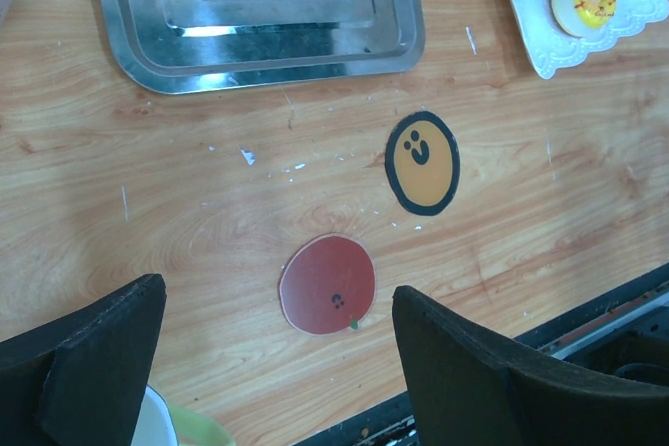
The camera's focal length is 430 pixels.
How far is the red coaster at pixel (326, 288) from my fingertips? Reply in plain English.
20 centimeters in a straight line.

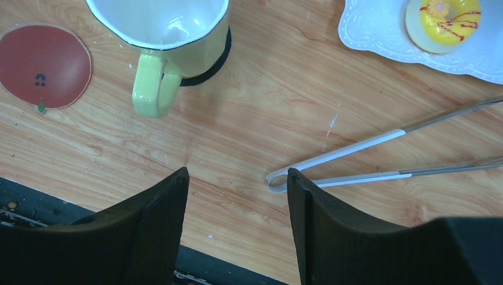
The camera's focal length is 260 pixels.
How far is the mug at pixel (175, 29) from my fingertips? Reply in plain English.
17 centimeters in a straight line.

